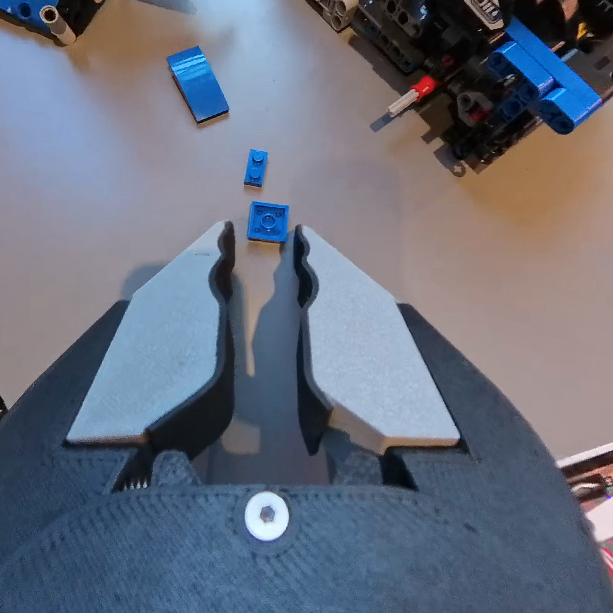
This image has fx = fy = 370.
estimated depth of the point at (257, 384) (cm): 14
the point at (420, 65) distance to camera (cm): 17
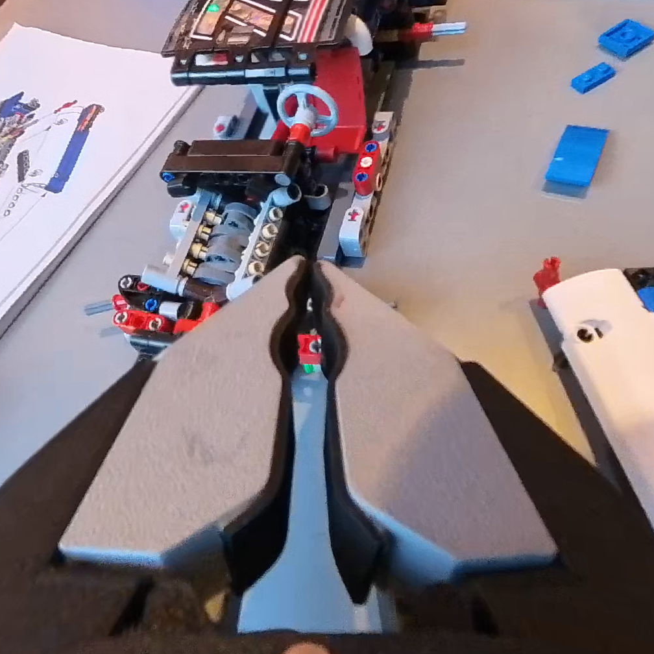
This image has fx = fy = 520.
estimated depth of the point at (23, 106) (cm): 33
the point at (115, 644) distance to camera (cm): 5
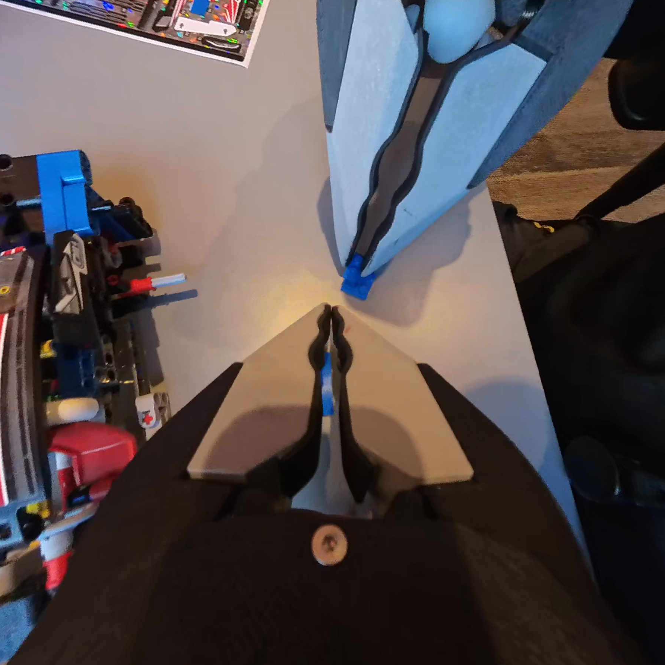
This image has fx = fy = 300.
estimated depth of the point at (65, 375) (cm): 11
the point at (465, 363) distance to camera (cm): 17
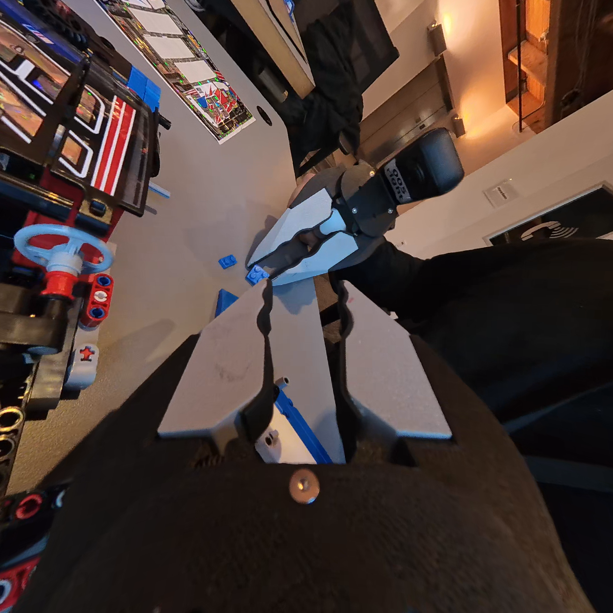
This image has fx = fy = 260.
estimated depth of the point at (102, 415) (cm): 11
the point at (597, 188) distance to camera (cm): 201
